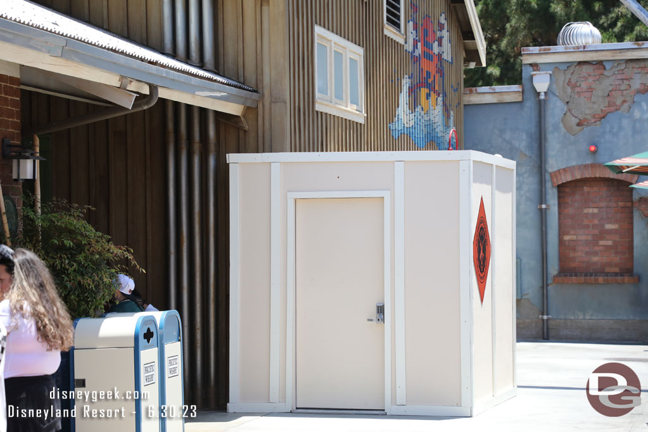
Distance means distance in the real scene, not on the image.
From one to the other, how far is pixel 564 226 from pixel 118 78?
11045 millimetres

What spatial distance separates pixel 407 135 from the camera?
13914 mm

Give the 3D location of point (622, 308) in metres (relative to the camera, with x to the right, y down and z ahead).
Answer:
(5.65, 1.75, 15.92)

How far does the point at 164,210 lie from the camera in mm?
9688

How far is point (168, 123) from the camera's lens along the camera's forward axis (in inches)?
374

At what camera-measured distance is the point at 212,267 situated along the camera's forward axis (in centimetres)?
941

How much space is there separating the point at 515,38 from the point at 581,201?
14.1 meters

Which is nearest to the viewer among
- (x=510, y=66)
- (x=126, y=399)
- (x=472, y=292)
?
(x=126, y=399)

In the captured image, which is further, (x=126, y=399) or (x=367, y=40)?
(x=367, y=40)

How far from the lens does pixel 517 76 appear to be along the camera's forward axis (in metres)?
29.9

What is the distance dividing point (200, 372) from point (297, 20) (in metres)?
4.24

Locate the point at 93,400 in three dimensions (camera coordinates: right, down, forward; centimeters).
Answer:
(-182, 146, 666)

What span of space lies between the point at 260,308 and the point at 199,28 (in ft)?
10.8

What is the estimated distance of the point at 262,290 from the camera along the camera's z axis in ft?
29.7

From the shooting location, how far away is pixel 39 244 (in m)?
6.74

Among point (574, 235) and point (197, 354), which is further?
point (574, 235)

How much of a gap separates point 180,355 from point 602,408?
4.75 meters

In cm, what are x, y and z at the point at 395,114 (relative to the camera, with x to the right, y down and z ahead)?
(113, -162, 1335)

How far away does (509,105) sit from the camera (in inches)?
663

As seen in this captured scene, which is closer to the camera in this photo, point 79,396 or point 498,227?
point 79,396

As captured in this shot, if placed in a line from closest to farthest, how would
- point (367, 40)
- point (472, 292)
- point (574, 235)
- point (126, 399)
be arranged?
point (126, 399), point (472, 292), point (367, 40), point (574, 235)

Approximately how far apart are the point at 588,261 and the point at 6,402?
43.4 feet

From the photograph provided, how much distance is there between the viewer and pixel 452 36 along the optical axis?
17328mm
